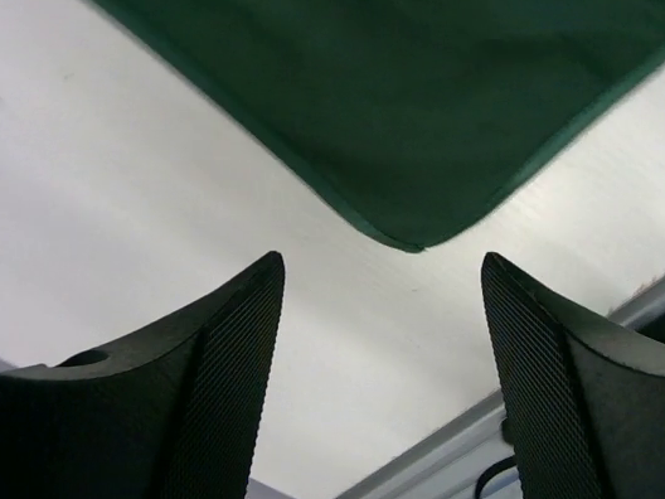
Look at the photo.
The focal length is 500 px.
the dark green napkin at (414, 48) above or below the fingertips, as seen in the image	Above.
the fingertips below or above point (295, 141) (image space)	Below.
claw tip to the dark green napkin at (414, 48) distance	0.097 meters.
